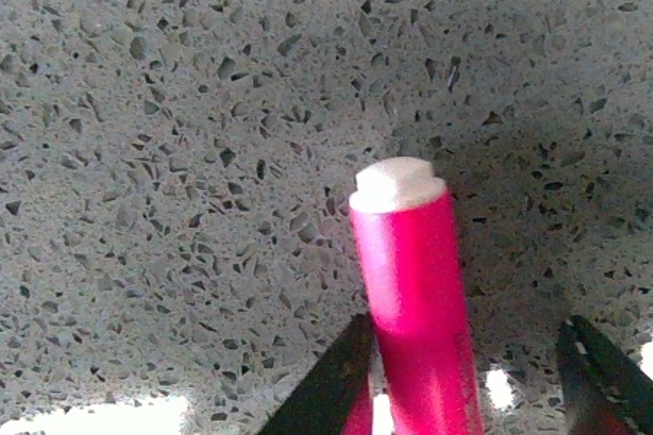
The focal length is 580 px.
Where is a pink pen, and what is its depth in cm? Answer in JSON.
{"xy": [401, 205], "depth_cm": 8.6}
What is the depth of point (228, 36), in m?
0.093
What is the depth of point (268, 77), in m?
0.094
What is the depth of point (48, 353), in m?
0.111
